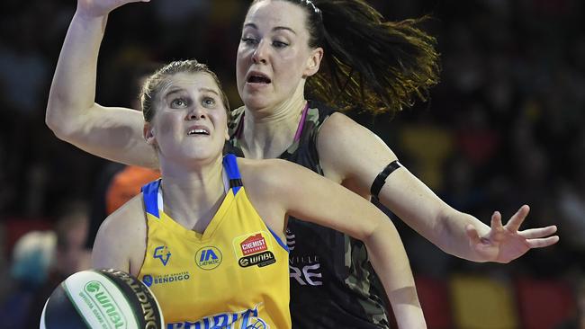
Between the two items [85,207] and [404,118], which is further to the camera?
[404,118]

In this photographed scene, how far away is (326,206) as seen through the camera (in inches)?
243

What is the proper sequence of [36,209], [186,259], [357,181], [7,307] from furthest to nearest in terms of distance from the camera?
1. [36,209]
2. [7,307]
3. [357,181]
4. [186,259]

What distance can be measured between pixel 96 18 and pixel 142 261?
1154 millimetres

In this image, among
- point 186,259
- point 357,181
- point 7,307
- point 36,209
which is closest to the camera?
point 186,259

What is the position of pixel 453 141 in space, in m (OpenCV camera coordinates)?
(1.44, -0.21, 18.41)

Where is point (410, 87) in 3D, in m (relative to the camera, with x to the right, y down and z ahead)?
(0.46, -0.30, 7.99)

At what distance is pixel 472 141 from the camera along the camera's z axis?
60.5 feet

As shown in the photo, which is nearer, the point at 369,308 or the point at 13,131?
the point at 369,308

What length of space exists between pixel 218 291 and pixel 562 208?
11.9 meters

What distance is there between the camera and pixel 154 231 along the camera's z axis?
19.5ft

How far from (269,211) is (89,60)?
110 centimetres

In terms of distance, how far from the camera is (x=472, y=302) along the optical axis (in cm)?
1524

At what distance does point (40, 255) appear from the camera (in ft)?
40.3

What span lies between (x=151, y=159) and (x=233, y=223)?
156 cm

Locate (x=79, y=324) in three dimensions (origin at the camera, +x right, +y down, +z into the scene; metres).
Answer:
(-0.54, 0.41, 5.25)

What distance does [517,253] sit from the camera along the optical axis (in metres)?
6.29

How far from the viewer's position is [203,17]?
17812 millimetres

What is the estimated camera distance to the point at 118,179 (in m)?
9.76

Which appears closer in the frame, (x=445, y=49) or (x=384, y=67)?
(x=384, y=67)

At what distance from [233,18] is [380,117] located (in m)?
2.43

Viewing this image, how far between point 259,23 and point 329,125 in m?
0.48

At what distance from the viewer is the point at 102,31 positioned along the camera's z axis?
6.84m
